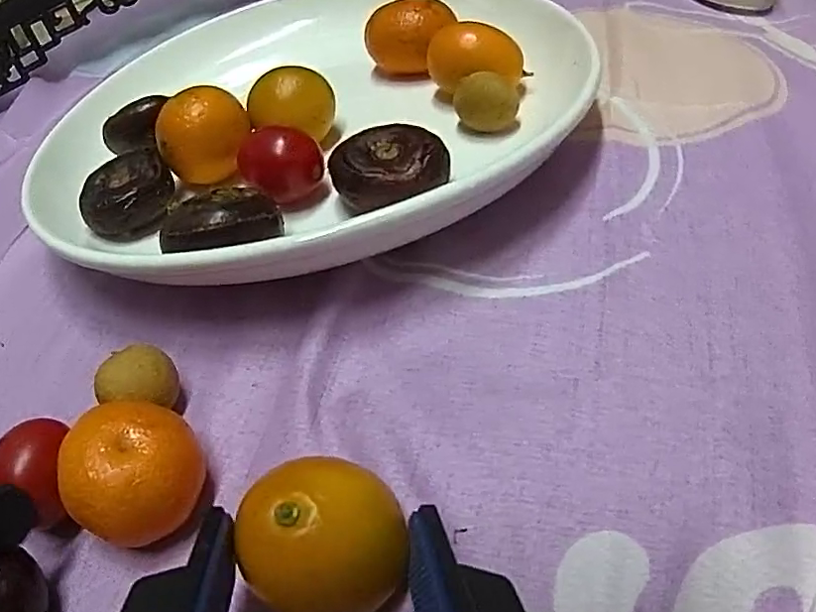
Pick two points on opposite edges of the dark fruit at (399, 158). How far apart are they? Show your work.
True size ≈ 3.8 cm
Edge pixels: (333, 183), (443, 143)
Size in the image = √((443 - 333)² + (183 - 143)²) = 117 px
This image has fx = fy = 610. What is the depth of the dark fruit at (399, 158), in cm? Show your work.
Depth = focal length × true size / size in the image = 610 × 3.8 / 117 = 19.8 cm
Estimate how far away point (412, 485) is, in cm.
14.5
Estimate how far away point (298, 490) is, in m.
0.112
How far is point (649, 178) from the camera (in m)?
0.189
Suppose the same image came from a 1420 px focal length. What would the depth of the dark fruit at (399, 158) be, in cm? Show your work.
Depth = focal length × true size / size in the image = 1420 × 3.8 / 117 = 46.1 cm
